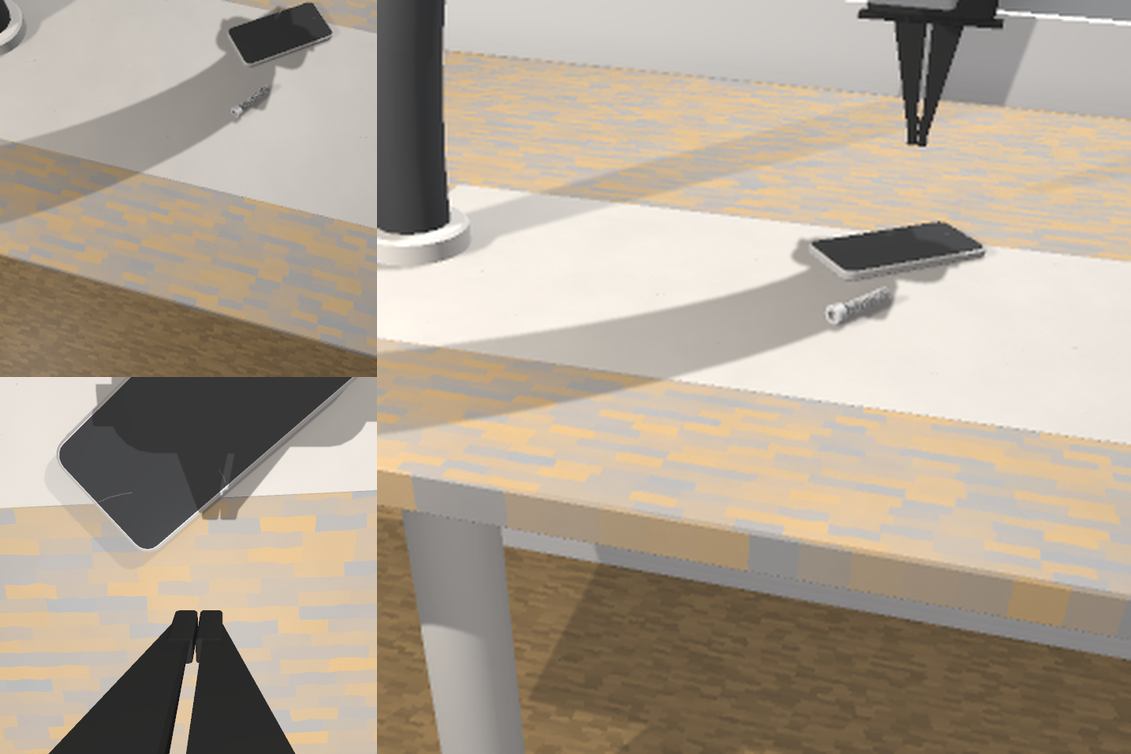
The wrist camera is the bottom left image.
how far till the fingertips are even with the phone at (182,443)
6.3 cm from the fingertips.
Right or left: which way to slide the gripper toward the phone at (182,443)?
Left.
